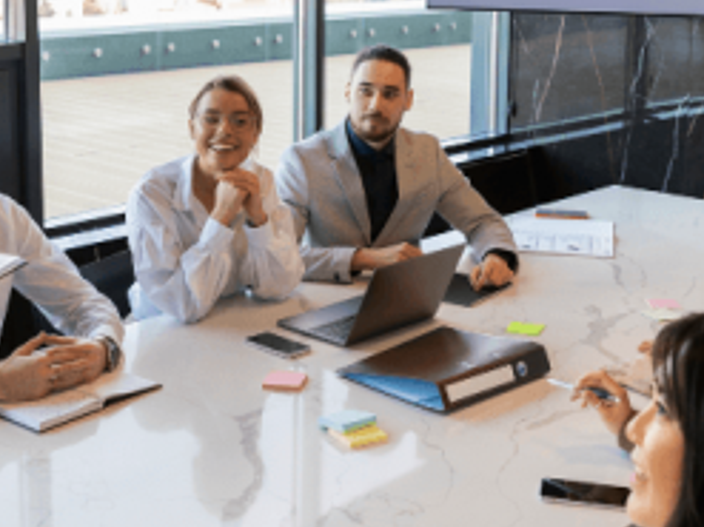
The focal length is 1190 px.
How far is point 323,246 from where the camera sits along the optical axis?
3585mm

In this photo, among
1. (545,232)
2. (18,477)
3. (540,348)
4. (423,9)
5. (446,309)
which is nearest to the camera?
(18,477)

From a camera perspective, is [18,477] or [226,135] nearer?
[18,477]

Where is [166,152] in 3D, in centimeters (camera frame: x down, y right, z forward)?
(-40, -66, 421)

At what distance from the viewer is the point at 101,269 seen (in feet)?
10.5

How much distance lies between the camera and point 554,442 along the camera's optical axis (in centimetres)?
216

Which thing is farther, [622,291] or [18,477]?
[622,291]

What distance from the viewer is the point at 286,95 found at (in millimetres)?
4728

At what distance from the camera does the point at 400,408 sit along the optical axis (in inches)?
89.1

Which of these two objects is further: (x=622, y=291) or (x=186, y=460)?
(x=622, y=291)

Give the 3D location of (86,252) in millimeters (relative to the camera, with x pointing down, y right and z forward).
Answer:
(-36, -855, 3792)

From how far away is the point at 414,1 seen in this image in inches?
210

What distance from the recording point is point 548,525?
72.8 inches

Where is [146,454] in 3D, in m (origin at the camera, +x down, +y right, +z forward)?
(0.32, -0.35, 2.01)

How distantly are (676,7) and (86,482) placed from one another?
12.1 ft

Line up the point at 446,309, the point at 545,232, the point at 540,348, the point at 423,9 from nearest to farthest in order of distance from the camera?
the point at 540,348
the point at 446,309
the point at 545,232
the point at 423,9

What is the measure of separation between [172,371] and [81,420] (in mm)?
309

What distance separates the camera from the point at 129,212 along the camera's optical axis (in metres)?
2.97

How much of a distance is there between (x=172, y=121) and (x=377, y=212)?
0.96 m

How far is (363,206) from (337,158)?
0.55ft

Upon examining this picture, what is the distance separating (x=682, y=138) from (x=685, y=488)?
4.57 meters

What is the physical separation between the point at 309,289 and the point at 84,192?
121cm

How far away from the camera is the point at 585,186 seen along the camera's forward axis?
5.87 metres
